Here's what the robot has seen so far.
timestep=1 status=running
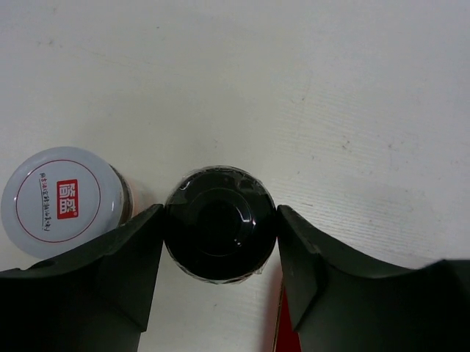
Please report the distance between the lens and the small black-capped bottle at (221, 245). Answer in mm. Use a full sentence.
The depth at the small black-capped bottle at (221, 245) is 130 millimetres.

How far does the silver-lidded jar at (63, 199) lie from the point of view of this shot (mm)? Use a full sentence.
The silver-lidded jar at (63, 199) is at a depth of 152 millimetres.

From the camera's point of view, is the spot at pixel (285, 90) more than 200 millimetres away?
yes

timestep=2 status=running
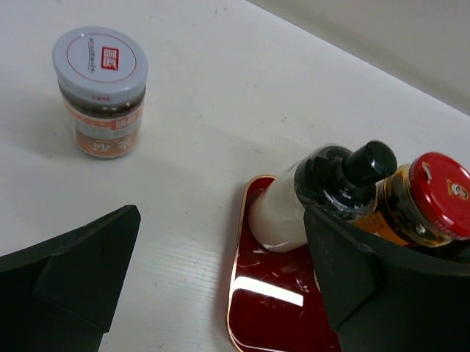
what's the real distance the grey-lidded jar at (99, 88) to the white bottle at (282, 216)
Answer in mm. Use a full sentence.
distance from the grey-lidded jar at (99, 88) to the white bottle at (282, 216) is roughly 164 millimetres

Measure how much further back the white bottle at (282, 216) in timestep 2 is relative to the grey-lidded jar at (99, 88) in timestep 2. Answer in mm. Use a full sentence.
The white bottle at (282, 216) in timestep 2 is more remote from the camera than the grey-lidded jar at (99, 88) in timestep 2 by 47 millimetres.

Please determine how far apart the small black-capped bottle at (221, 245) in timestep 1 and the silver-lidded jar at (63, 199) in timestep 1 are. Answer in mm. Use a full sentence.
Going straight from the small black-capped bottle at (221, 245) in timestep 1 to the silver-lidded jar at (63, 199) in timestep 1 covers 90 millimetres.

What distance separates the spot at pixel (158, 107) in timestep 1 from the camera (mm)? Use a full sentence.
Seen from the camera, the spot at pixel (158, 107) in timestep 1 lies at a depth of 265 millimetres.

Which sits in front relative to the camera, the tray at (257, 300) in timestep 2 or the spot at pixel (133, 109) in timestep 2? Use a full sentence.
From the camera's viewpoint, the closer of the tray at (257, 300) in timestep 2 and the spot at pixel (133, 109) in timestep 2 is the spot at pixel (133, 109) in timestep 2.

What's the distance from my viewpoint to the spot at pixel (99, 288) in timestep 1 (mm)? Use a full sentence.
From where the picture was taken, the spot at pixel (99, 288) in timestep 1 is about 78 millimetres away.

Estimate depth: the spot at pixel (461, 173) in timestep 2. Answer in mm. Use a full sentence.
Measured from the camera, the spot at pixel (461, 173) in timestep 2 is 212 millimetres away.

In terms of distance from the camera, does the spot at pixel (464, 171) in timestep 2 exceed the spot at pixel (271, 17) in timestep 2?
no

